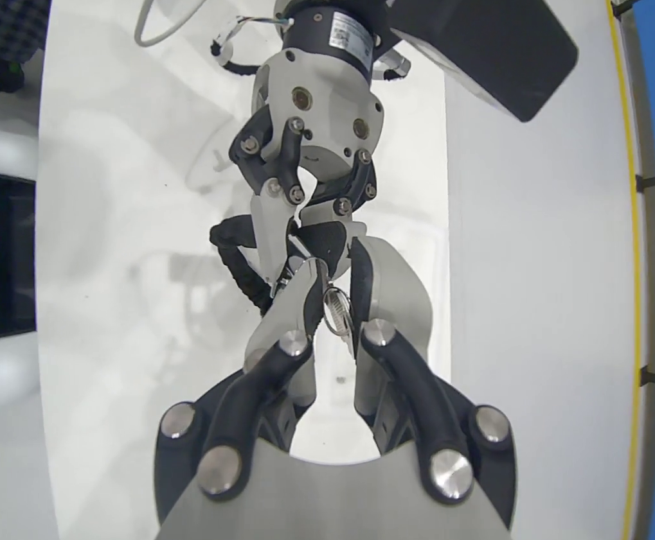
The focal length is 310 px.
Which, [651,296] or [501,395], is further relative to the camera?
[651,296]

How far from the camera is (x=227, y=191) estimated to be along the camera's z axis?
1.371 feet

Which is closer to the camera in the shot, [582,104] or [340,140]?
[340,140]

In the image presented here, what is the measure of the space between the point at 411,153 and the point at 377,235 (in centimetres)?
17.0

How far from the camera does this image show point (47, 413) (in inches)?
13.76

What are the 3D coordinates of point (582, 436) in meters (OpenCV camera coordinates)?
(1.575, 1.041, 1.738)

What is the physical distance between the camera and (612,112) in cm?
182.9

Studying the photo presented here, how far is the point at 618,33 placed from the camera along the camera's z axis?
1.864 m

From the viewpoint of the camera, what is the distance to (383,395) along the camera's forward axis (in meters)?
0.083

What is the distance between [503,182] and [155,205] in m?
1.534

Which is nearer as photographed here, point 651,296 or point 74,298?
point 74,298

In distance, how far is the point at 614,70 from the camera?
6.050 feet

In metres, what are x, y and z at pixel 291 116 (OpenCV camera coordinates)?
(-0.020, -0.081, 0.159)

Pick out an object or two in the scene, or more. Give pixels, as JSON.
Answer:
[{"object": "key ring", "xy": [337, 311]}]

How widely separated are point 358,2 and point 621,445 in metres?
3.096

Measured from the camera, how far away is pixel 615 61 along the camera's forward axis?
184.5cm

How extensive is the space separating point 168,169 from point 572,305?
2.097 meters

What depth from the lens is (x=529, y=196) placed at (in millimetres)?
1498
